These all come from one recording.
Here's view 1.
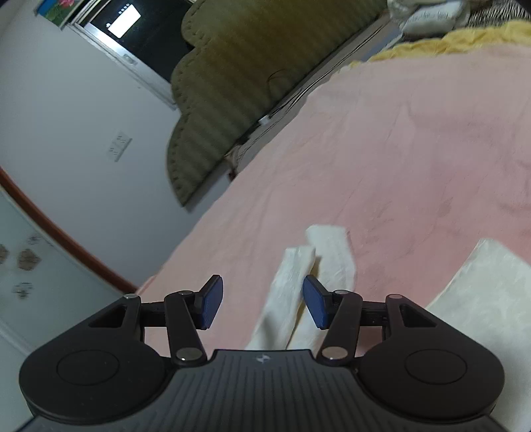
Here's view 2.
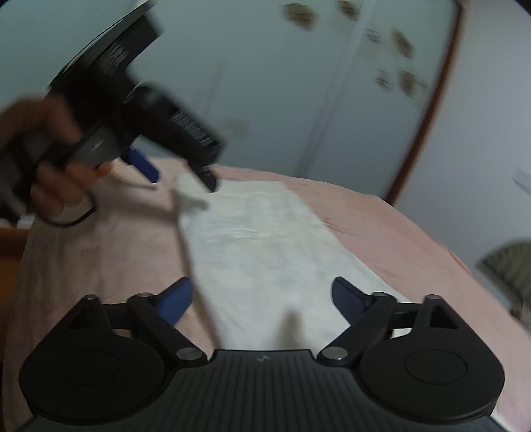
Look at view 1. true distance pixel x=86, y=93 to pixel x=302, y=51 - 138.5 cm.
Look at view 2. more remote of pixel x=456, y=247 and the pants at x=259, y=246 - Pixel x=456, y=247.
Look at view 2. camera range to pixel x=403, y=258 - 38.6 cm.
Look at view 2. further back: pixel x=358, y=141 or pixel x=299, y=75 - Pixel x=358, y=141.
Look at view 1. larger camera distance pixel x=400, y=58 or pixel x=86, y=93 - Pixel x=86, y=93.
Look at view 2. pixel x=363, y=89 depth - 105.7 cm.
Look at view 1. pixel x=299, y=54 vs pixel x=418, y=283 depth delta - 107.3 cm.
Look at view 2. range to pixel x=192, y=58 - 67.0 cm.
